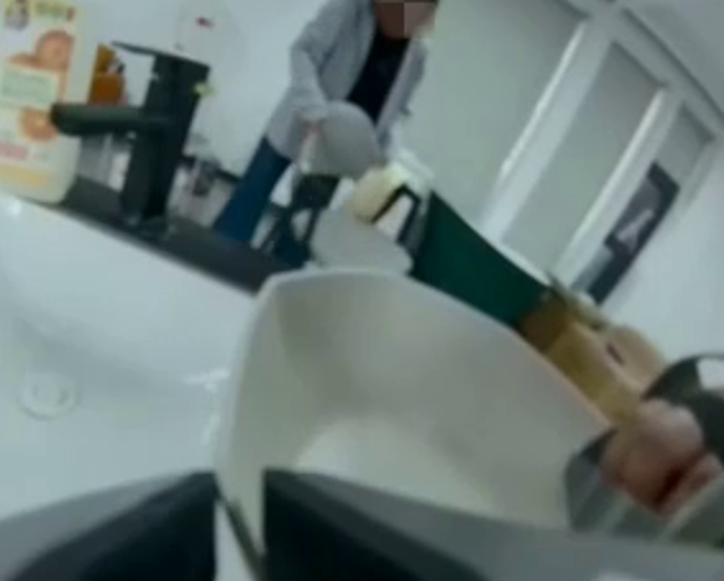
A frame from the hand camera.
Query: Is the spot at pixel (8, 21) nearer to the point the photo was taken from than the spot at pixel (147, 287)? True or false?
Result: true
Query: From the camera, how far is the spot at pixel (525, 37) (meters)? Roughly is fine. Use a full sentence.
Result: Judging by eye, the spot at pixel (525, 37) is 2.73 m from the camera.
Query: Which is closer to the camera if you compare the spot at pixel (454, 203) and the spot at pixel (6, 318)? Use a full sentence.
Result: Between the spot at pixel (6, 318) and the spot at pixel (454, 203), the nearer to the camera turns out to be the spot at pixel (6, 318).
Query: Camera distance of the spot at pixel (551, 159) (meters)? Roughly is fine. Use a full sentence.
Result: Measured from the camera, the spot at pixel (551, 159) is 3.10 m away.
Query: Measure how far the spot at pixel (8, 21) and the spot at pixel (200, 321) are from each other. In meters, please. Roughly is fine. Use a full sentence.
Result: Between the spot at pixel (8, 21) and the spot at pixel (200, 321), the distance is 0.34 m.
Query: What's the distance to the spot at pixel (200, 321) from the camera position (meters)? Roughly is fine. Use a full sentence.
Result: The distance between the lens and the spot at pixel (200, 321) is 0.37 m.
